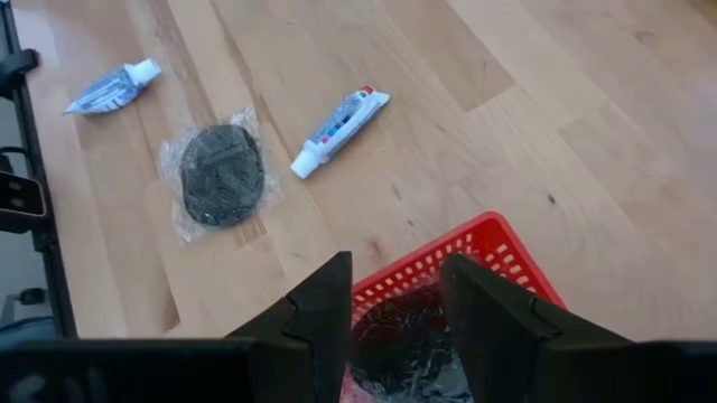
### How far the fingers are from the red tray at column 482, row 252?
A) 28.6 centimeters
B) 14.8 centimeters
B

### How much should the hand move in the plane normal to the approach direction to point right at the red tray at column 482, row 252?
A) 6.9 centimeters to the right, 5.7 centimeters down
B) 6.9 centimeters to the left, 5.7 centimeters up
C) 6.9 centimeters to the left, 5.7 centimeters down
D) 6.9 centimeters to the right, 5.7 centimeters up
A

